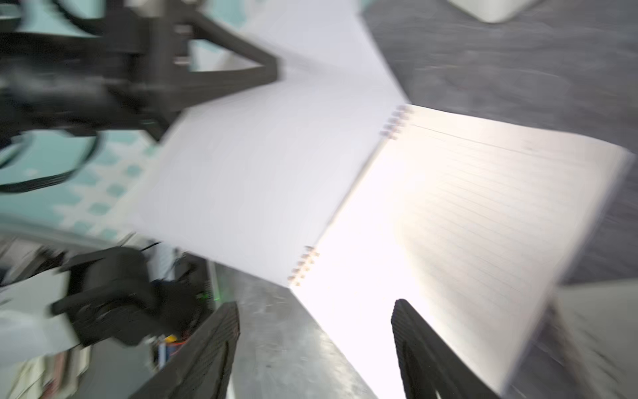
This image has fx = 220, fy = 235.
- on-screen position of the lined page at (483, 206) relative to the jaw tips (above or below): Above
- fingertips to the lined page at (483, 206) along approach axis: 12 cm
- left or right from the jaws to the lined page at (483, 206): Right
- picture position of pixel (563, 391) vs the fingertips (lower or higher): Lower
